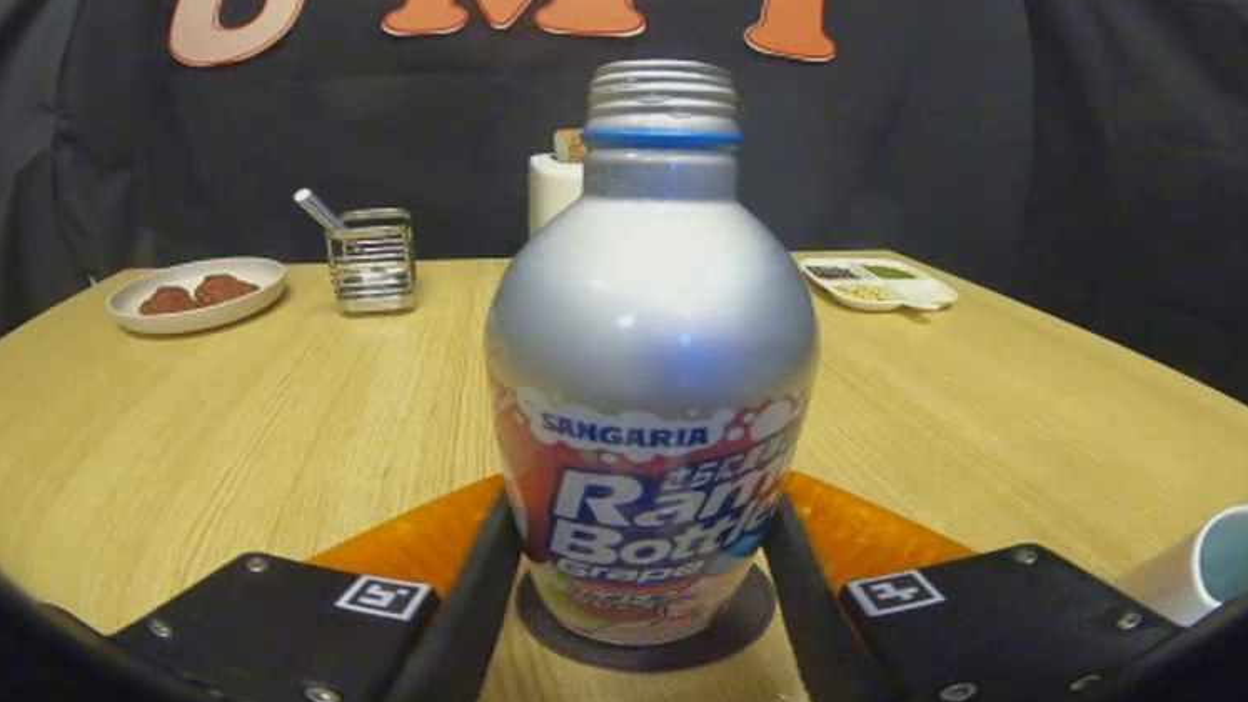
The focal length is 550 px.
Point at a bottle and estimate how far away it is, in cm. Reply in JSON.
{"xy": [651, 327], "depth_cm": 8.2}
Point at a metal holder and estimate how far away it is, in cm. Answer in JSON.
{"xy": [369, 252], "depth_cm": 40.6}
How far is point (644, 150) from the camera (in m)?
0.088
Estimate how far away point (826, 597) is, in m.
0.075
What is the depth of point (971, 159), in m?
0.641
